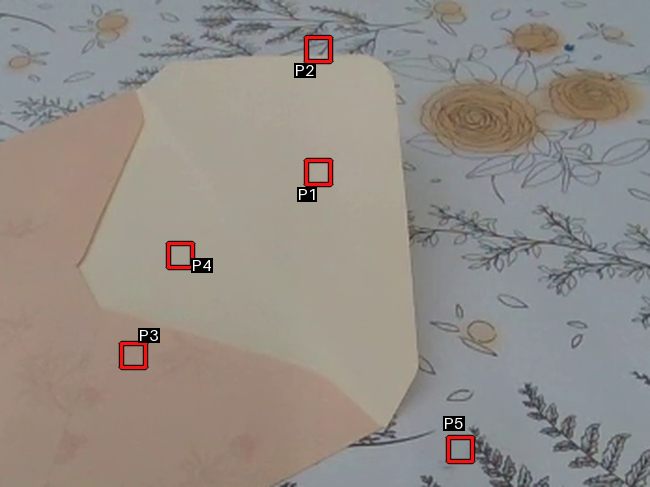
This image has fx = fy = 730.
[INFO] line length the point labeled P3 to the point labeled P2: 154 millimetres.
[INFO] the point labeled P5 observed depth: 178 millimetres.
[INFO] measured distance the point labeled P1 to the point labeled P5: 87 millimetres.
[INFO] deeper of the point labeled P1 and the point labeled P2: The point labeled P2.
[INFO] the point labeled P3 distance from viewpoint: 193 millimetres.
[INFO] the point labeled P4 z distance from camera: 218 millimetres.
